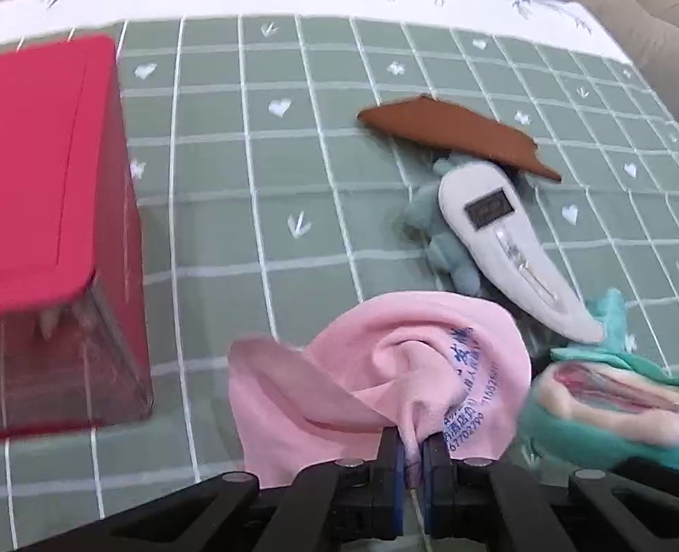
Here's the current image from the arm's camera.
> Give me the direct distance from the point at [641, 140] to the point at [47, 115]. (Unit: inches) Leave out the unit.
18.1
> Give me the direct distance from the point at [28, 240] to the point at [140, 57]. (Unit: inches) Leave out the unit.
10.7
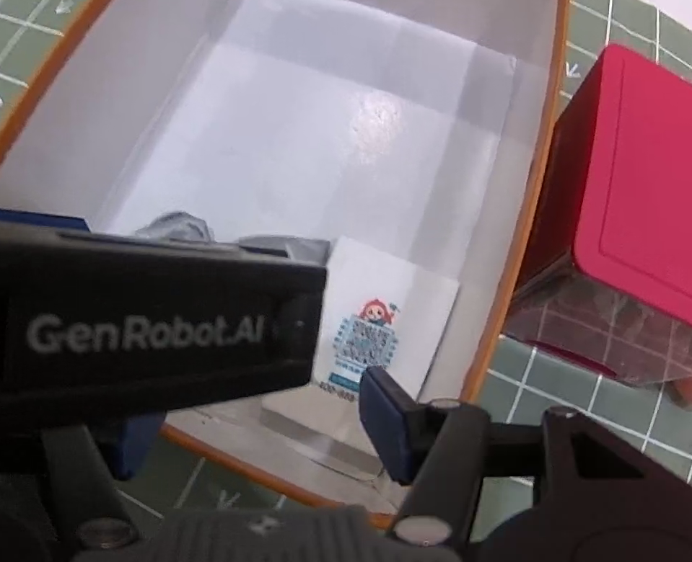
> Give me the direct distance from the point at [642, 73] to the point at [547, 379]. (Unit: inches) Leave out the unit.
6.7
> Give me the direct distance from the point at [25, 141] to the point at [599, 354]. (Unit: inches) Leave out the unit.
11.8
